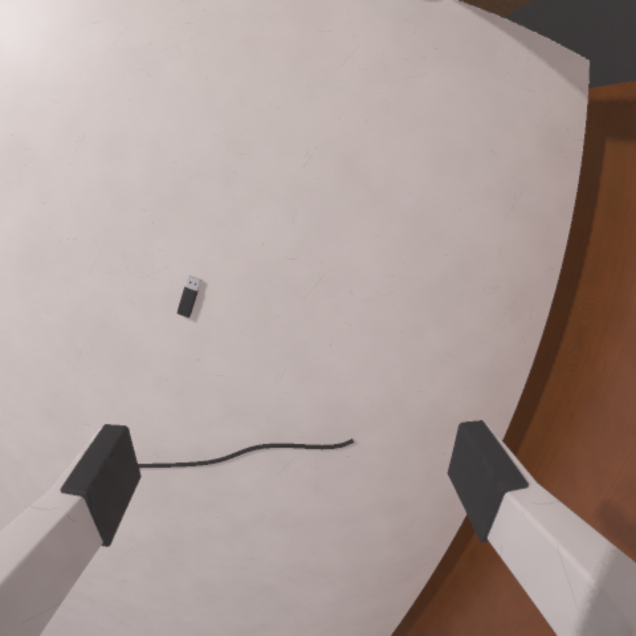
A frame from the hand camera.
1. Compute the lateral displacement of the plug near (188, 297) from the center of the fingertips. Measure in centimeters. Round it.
10 cm to the left to line up with the plug near (188, 297).
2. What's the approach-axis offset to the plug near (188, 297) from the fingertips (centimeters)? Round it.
That'd be 28 cm.
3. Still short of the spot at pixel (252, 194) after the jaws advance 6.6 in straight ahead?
yes
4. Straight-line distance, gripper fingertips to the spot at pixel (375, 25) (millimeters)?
388 mm.
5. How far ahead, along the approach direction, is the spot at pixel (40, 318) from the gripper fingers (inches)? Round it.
Still 11 in.
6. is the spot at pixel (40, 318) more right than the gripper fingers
no
